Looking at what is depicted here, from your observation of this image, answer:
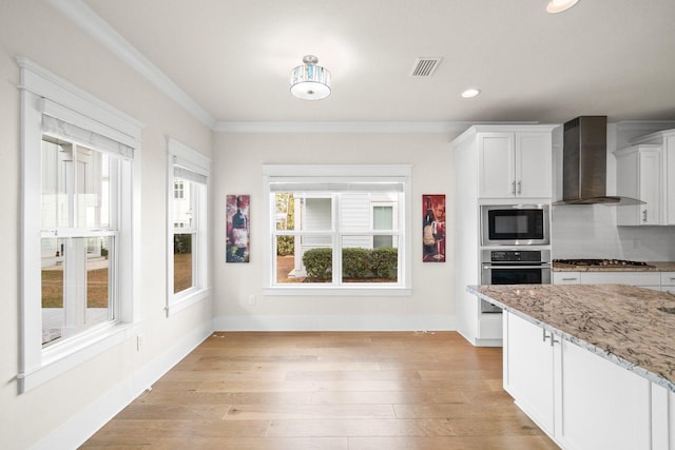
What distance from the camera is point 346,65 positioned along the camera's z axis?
292cm

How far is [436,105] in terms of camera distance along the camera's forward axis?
388 cm

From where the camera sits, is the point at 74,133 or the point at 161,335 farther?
the point at 161,335

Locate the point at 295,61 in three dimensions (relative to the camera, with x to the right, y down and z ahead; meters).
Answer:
(-0.34, -1.33, 2.84)

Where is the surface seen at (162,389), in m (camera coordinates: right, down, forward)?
(-1.44, 1.36, 2.88)

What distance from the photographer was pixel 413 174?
14.9 feet

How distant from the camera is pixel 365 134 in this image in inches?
178

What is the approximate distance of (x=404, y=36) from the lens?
248cm

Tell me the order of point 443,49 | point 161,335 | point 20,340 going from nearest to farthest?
point 20,340 < point 443,49 < point 161,335

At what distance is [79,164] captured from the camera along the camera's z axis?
2.34 metres

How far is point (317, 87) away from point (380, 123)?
184 cm

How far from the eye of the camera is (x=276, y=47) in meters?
2.62

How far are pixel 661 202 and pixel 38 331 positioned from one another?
19.7 feet

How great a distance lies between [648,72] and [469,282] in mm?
2545

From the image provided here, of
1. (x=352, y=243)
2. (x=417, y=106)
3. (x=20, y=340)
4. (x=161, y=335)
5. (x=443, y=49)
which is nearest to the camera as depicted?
(x=20, y=340)

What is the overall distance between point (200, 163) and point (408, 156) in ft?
8.37

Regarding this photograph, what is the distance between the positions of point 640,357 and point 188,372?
3.28m

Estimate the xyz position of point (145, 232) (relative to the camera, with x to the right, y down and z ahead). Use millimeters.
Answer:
(-1614, 62, 2936)

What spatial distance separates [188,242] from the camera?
160 inches

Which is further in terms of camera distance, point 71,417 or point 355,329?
point 355,329

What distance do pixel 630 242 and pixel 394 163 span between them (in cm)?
325

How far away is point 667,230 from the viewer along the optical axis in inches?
180

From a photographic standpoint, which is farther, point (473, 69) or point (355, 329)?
point (355, 329)
